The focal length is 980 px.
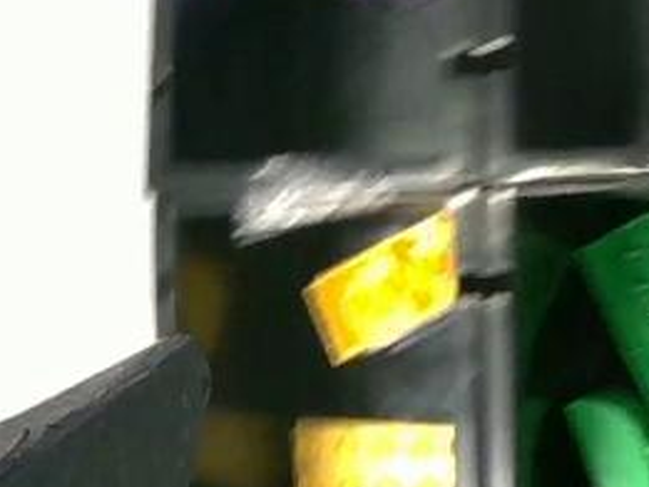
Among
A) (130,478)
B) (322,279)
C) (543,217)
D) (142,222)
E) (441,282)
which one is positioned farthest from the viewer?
(142,222)

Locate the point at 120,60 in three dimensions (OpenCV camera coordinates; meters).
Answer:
(-0.088, -0.081, 0.449)

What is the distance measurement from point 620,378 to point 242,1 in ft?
0.629

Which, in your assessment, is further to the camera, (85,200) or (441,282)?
(85,200)

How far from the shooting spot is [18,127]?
481mm

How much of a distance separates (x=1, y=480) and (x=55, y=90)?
39.4cm

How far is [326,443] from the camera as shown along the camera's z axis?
382mm

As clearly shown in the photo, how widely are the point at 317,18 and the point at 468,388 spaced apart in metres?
0.179

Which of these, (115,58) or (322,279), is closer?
(322,279)

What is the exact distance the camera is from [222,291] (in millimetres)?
356

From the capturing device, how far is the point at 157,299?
340 mm

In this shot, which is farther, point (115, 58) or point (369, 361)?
point (115, 58)

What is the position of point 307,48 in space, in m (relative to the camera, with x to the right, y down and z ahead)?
(-0.006, -0.078, 0.394)

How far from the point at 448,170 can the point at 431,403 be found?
12.2cm

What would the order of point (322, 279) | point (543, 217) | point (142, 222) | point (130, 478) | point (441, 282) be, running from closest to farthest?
point (130, 478)
point (543, 217)
point (441, 282)
point (322, 279)
point (142, 222)

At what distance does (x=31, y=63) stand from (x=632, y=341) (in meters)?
0.309

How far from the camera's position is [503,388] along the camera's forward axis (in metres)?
0.274

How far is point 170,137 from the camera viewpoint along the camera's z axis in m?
0.332

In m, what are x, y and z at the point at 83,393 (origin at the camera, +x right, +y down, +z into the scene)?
(-0.029, 0.018, 0.126)

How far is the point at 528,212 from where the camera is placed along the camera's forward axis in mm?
277

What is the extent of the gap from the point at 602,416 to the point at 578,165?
92 millimetres

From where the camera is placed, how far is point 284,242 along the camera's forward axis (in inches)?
14.97

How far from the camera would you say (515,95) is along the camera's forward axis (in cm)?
26.9
